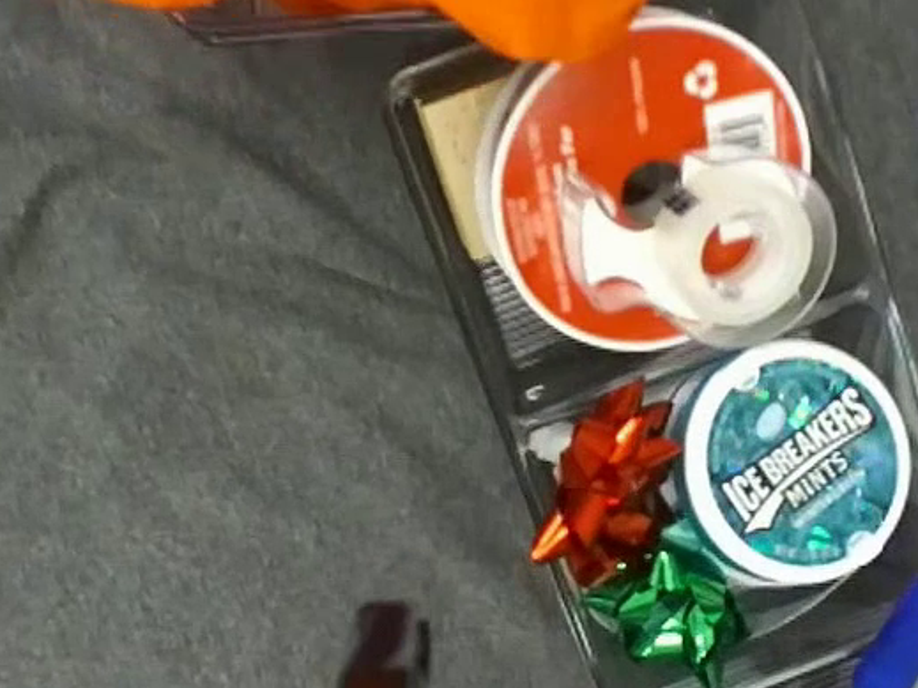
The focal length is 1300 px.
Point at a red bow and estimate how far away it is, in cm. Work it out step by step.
Position in the image: (602, 529)
Opposite edges: (581, 583), (643, 392)
Apparent size = √((643 - 581)² + (583 - 392)²) = 201 px
Actual size ≈ 6.5 cm
Distance = focal length × actual size / apparent size = 1300 × 6.5 / 201 = 42.0 cm
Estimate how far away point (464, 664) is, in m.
0.475
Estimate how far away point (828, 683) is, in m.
0.492
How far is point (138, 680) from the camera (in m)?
0.463
